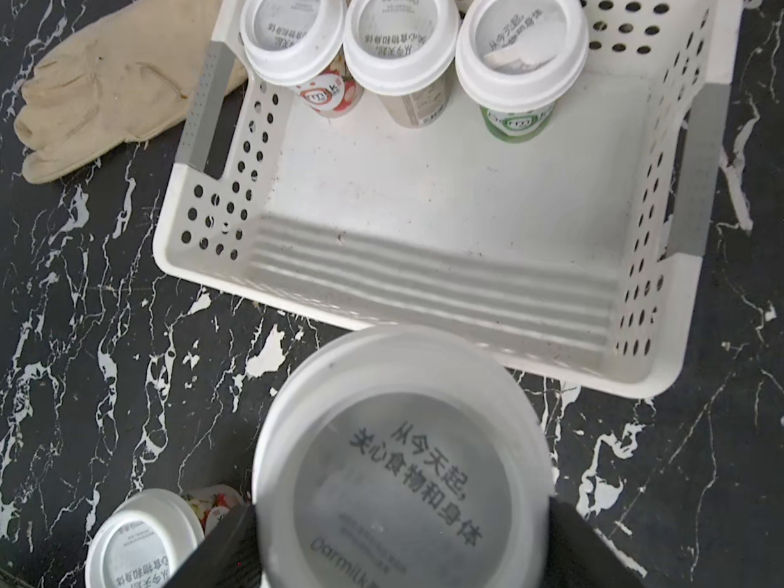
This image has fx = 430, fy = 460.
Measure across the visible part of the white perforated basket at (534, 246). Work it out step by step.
Actual span ≈ 29.5 cm
Opposite edges: (201, 81), (714, 184)
Apparent span = √((714 - 201)² + (184 - 81)²) = 523 px
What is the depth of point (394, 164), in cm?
32.5
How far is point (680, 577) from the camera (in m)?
0.248
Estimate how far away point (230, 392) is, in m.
0.335
